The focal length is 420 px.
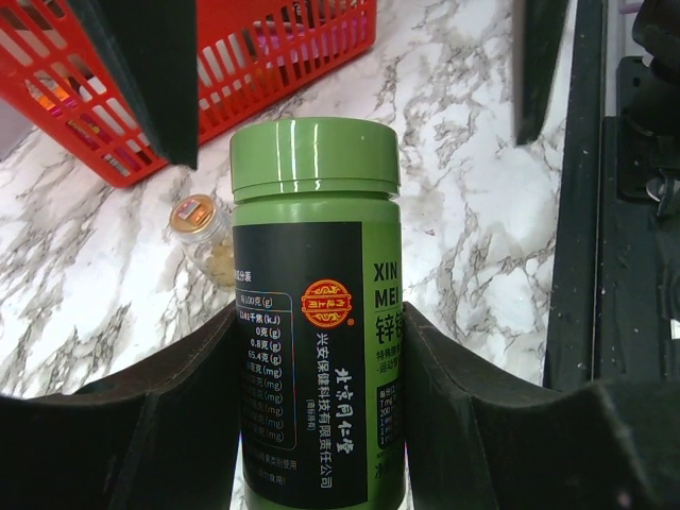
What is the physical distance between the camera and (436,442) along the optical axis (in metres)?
0.084

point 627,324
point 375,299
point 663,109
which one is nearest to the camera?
point 375,299

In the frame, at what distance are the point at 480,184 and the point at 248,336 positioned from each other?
0.354 m

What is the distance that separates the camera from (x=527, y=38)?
84 millimetres

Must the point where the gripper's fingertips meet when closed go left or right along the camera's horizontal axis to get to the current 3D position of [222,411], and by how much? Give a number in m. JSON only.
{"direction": "left", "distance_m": 0.025}

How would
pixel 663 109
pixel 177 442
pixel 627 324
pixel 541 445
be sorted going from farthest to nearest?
pixel 663 109 → pixel 627 324 → pixel 177 442 → pixel 541 445

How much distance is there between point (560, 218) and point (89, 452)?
40.4cm

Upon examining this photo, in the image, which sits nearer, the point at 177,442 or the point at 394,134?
the point at 177,442

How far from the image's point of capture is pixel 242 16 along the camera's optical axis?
0.416 meters

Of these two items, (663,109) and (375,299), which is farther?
(663,109)

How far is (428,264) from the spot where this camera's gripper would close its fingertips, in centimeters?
24.0

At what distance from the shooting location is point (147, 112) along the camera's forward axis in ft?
0.338

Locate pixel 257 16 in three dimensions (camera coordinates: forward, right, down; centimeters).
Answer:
(42.5, -8.8, -25.1)

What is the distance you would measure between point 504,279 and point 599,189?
140mm

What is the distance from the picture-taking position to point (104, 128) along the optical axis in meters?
0.417

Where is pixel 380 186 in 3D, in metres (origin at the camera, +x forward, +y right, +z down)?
(0.108, 0.010, -0.019)

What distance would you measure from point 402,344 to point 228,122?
0.452 m

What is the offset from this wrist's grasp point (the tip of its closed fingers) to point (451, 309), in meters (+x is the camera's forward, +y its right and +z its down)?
(0.199, 0.097, 0.023)

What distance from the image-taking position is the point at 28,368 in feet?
1.279

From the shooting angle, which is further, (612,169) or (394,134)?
(612,169)

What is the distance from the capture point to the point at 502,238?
37.5cm

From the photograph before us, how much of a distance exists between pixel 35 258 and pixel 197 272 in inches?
8.14

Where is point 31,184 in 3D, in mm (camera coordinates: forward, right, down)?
(531, -402, -98)

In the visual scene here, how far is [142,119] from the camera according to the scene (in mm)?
104

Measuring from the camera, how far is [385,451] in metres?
0.108

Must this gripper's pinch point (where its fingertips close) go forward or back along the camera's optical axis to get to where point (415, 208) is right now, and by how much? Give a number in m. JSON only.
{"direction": "forward", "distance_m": 0.259}

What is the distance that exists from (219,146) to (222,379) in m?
0.449
